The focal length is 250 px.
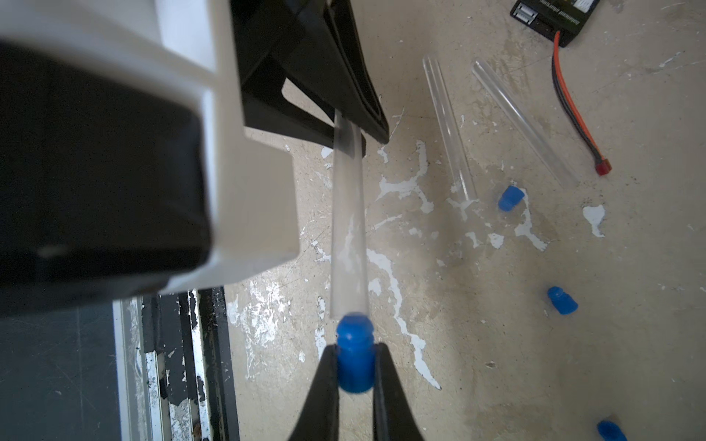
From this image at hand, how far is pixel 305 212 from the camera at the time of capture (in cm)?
25.7

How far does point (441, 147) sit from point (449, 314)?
6.14 inches

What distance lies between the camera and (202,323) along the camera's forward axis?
0.837 ft

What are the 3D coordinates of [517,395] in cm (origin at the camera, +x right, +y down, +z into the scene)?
(15.6, 15.4, 23.2)

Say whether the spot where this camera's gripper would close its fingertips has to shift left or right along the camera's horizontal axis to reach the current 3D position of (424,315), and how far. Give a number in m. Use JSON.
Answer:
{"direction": "right", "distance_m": 0.071}

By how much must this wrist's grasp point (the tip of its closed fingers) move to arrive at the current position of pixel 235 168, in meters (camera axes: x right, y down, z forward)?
(-0.022, -0.059, -0.049)

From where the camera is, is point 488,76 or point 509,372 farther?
point 488,76

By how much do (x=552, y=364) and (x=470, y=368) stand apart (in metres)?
0.076

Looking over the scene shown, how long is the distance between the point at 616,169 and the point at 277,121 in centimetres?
32.6

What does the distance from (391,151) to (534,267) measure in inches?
6.93

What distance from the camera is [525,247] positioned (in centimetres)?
24.3

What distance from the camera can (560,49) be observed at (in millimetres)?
259

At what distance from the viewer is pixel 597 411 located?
0.227 meters

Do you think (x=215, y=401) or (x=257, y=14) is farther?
(x=215, y=401)

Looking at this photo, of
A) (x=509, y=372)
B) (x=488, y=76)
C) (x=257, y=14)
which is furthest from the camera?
(x=488, y=76)

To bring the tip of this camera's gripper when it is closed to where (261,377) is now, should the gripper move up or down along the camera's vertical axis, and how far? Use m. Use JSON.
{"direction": "down", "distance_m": 0.095}

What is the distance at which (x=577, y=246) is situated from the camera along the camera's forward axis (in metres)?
0.241

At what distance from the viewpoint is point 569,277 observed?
0.239 meters

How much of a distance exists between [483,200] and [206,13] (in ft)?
0.849

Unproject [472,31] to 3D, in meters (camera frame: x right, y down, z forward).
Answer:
(0.130, -0.188, 0.265)

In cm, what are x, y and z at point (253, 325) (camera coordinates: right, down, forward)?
(-9.9, 10.0, 25.0)

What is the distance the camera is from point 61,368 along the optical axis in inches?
9.80

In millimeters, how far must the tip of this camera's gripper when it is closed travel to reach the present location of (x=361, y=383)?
12

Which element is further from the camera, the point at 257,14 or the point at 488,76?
the point at 488,76

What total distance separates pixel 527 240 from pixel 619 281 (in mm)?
91

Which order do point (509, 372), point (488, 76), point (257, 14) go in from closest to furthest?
1. point (257, 14)
2. point (509, 372)
3. point (488, 76)

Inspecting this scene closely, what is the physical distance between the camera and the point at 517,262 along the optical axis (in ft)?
0.795
